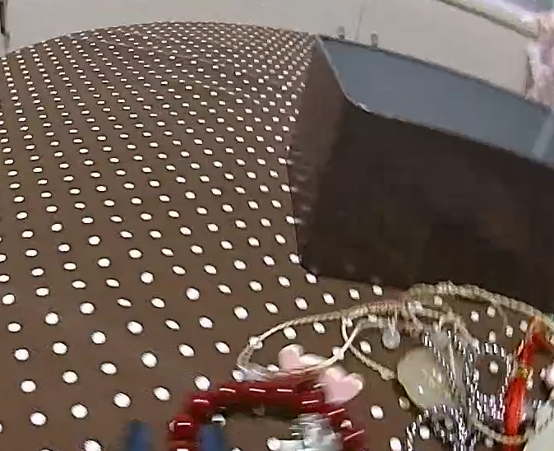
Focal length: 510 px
The range from the camera to the point at (x=76, y=418) is 4.6 inches.
From where the picture was taken, the point at (x=62, y=331) is about 5.5 inches away.
In camera coordinates, the point at (x=431, y=313) has a depth of 7.1 inches.
From the lens, the point at (x=313, y=5) is about 37.1 inches away.
